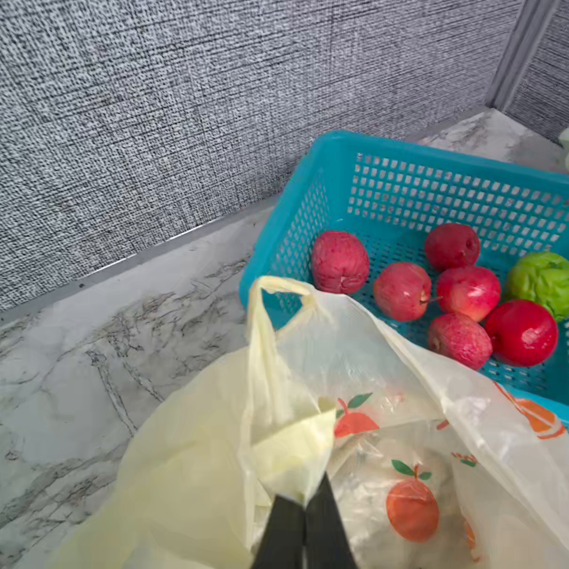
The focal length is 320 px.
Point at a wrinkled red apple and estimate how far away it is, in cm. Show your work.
Position in the image: (402, 287)
Opposite edges: (392, 318), (411, 263)
Apparent size = √((411 - 392)² + (318 - 263)²) = 58 px
True size ≈ 5.8 cm
Distance = focal length · true size / apparent size = 320 · 5.8 / 58 = 32.0 cm
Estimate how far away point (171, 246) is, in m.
0.416
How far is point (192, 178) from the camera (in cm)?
41.9
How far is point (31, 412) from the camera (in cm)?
30.2
